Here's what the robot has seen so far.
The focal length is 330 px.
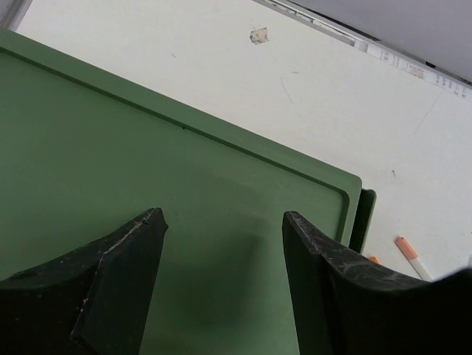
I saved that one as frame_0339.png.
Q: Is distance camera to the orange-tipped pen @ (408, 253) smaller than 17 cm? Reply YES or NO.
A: NO.
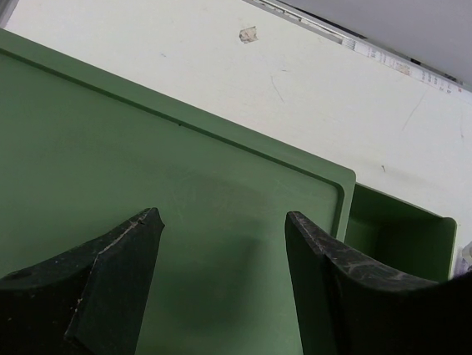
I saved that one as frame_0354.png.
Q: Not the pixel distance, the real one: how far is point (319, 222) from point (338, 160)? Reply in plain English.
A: distance from point (319, 222) to point (338, 160) is roughly 29.4 cm
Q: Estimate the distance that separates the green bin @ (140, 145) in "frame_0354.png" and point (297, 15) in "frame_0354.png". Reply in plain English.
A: The real-world distance between the green bin @ (140, 145) in "frame_0354.png" and point (297, 15) in "frame_0354.png" is approximately 43.7 cm.
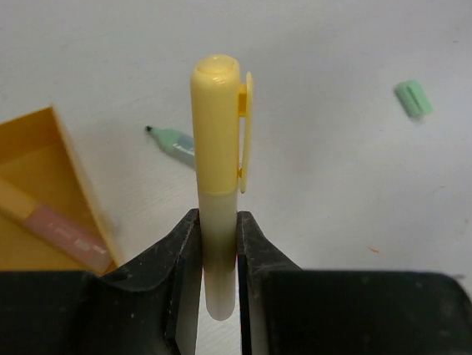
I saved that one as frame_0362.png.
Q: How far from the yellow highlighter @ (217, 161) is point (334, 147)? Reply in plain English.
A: As the crow flies, point (334, 147) to the yellow highlighter @ (217, 161) is 27.8 cm.
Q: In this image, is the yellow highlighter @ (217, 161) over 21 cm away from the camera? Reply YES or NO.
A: NO.
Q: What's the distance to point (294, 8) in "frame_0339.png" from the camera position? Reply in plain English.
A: Looking through the camera, point (294, 8) in "frame_0339.png" is about 48.9 cm away.
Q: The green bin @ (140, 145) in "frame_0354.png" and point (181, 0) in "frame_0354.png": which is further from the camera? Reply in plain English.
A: Checking the green bin @ (140, 145) in "frame_0354.png" against point (181, 0) in "frame_0354.png", the farther from the camera turns out to be point (181, 0) in "frame_0354.png".
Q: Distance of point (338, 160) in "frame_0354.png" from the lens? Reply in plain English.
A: The distance between the lens and point (338, 160) in "frame_0354.png" is 44.8 cm.
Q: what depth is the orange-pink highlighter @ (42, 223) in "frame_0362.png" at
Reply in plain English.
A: The orange-pink highlighter @ (42, 223) in "frame_0362.png" lies at roughly 25.7 cm from the camera.
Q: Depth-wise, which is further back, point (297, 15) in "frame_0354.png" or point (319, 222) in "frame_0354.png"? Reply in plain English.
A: Ranking point (297, 15) in "frame_0354.png" and point (319, 222) in "frame_0354.png" by depth, the farther comes out as point (297, 15) in "frame_0354.png".
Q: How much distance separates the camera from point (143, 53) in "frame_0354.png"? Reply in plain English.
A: From where the picture was taken, point (143, 53) in "frame_0354.png" is about 40.0 cm away.
